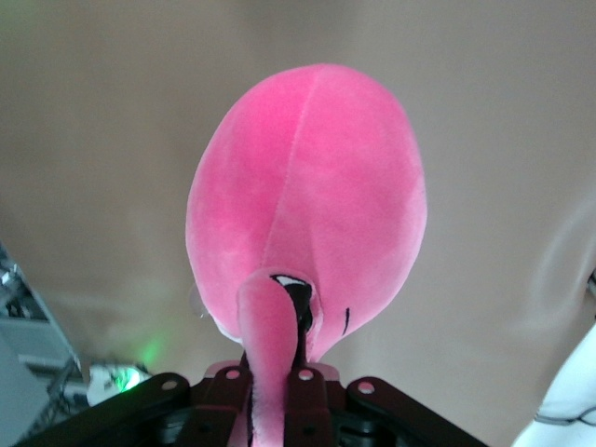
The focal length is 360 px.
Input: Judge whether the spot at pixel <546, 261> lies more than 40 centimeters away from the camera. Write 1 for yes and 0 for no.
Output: 1
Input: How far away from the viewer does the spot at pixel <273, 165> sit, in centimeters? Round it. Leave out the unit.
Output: 17
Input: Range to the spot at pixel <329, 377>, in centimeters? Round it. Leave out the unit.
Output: 13
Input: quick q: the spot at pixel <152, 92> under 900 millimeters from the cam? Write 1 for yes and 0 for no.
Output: 1
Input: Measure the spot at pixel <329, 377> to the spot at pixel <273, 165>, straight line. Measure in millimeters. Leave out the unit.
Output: 96
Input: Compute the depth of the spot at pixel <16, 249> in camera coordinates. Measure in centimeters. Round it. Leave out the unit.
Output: 78
